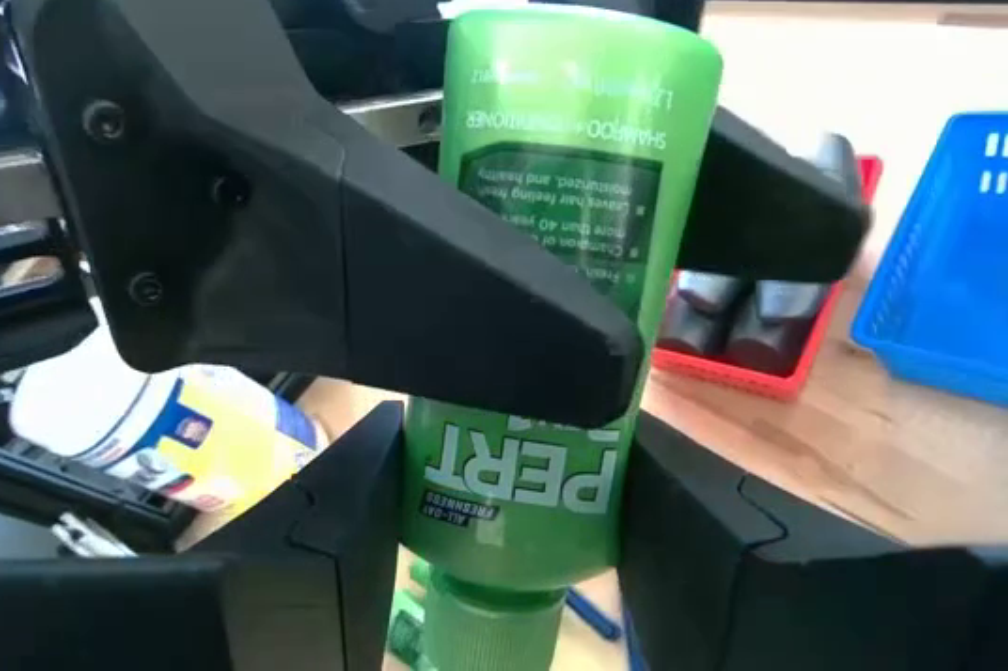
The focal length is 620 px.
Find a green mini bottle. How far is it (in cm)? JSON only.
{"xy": [582, 85], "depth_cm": 7.1}
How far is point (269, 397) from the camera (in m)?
0.504
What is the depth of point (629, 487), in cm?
8.7
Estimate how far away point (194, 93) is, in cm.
7.0
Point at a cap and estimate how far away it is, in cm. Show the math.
Pixel: (489, 630)
Edges: (426, 617), (554, 638)
Apparent span = √((554 − 426)² + (638 − 617)²) = 130 px
True span ≈ 2.0 cm
Depth = focal length × true span ÷ apparent span = 620 × 2.0 ÷ 130 = 9.5 cm
